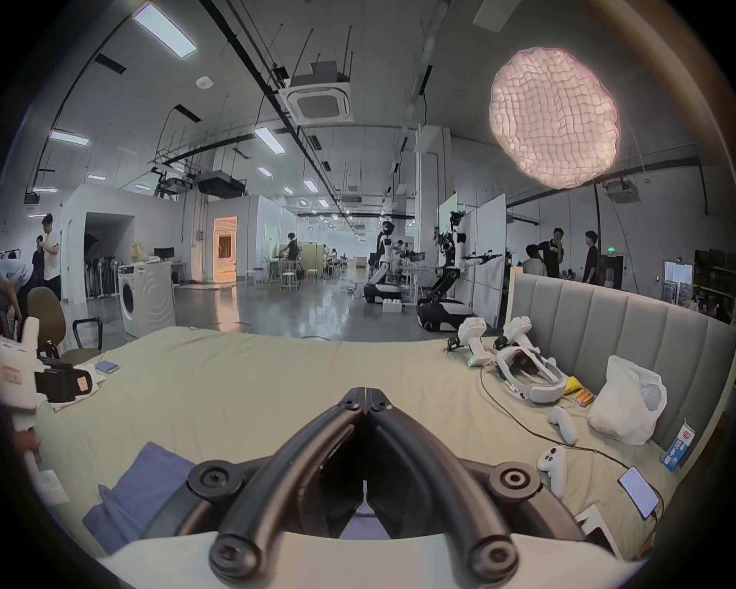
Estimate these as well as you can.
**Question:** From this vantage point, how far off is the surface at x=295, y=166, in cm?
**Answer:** About 602.7 cm

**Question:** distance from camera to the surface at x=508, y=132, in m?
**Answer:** About 0.884 m

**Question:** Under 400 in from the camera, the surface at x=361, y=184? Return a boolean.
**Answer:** True

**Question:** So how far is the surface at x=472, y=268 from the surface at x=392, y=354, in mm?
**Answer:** About 3001 mm

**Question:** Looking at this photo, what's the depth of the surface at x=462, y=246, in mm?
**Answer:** About 2365 mm

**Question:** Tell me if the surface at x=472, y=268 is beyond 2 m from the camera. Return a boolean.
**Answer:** True

